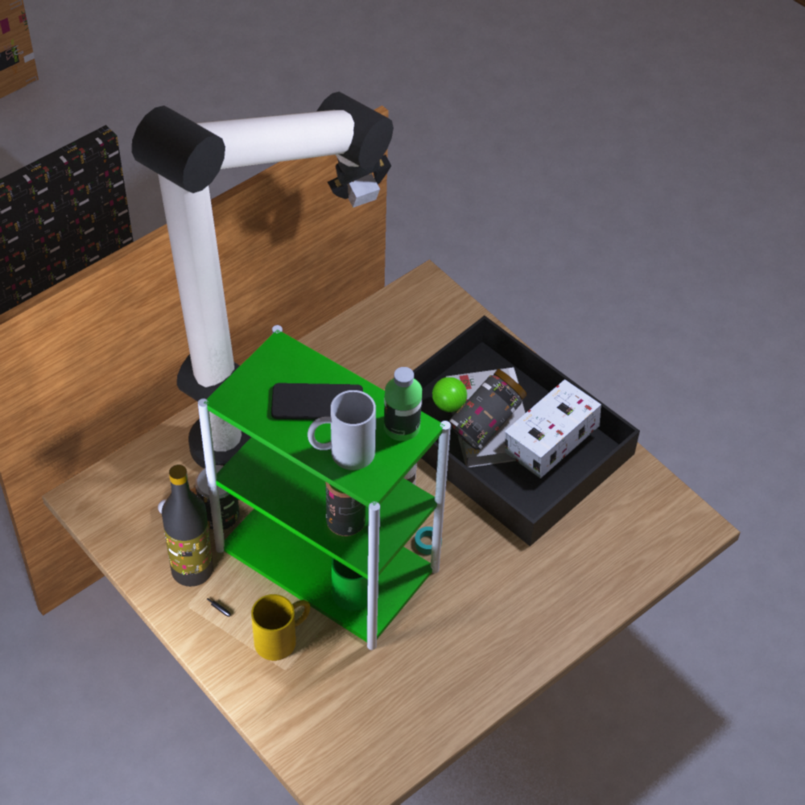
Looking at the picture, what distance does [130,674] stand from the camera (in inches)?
138.19

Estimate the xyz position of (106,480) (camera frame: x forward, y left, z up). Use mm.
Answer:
(3050, 555, -147)

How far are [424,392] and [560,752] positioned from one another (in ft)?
2.76

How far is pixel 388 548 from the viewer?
2708 mm

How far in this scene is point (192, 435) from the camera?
10.091ft

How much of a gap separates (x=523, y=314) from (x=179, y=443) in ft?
4.36

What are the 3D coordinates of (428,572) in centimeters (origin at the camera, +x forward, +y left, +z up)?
(292.7, -4.7, -30.6)

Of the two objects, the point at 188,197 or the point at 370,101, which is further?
the point at 370,101

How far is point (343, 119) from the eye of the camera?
2.72 meters

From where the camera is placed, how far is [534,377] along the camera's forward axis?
10.538 feet

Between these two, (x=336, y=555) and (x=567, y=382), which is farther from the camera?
(x=567, y=382)

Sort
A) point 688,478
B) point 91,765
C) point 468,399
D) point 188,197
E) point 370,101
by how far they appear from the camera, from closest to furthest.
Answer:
point 188,197
point 468,399
point 91,765
point 688,478
point 370,101

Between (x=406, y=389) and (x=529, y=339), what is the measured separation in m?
1.65

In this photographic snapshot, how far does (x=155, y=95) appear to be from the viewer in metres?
4.64

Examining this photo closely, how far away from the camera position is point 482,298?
4199 mm

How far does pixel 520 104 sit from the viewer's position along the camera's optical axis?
465.8 centimetres

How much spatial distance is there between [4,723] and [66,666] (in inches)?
6.94
